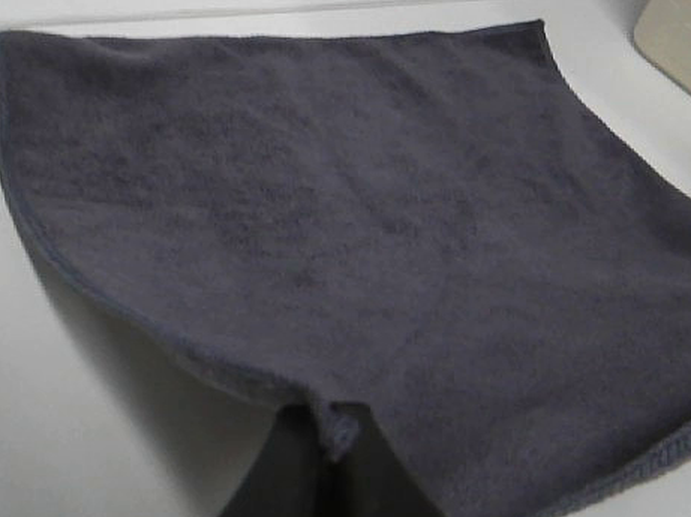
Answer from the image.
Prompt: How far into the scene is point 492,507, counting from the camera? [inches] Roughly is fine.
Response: 10 in.

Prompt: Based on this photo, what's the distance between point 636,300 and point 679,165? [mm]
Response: 157 mm.

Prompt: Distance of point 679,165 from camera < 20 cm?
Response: No.

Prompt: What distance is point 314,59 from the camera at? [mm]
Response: 393 mm.

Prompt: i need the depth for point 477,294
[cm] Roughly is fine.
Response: 31 cm.

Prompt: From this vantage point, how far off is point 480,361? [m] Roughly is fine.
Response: 0.28 m.

